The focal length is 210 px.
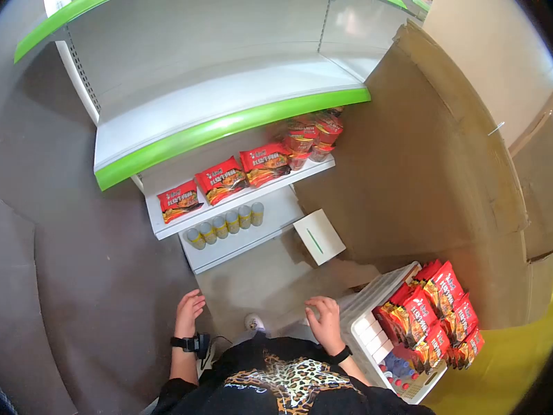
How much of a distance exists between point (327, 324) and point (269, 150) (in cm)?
64.9

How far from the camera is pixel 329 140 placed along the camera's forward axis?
83.7 cm

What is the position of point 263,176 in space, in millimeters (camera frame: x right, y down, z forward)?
(-50, -119, 802)

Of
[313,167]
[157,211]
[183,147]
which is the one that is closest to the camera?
[183,147]

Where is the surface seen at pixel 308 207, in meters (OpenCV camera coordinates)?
(0.211, -0.001, 1.379)

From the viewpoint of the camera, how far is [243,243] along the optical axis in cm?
142.6

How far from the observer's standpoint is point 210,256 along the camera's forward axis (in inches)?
50.26

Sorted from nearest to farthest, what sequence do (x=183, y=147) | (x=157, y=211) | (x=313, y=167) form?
(x=183, y=147), (x=157, y=211), (x=313, y=167)

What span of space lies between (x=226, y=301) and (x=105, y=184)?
1.10 meters

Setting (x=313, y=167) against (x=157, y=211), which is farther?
(x=313, y=167)

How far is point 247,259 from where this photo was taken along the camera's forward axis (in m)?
1.38

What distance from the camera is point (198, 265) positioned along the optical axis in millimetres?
1227

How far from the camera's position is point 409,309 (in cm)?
50.4

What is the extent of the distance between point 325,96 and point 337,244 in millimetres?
860

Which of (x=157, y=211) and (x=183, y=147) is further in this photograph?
(x=157, y=211)

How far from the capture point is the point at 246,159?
808 mm

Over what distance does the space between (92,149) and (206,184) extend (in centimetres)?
44.9

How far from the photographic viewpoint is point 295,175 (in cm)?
91.7

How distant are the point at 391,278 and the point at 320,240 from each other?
506mm

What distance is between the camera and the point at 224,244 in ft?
4.39

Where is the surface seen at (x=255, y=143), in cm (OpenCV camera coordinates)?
(-8.6, -26.6, 84.5)

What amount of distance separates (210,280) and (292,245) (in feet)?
2.00
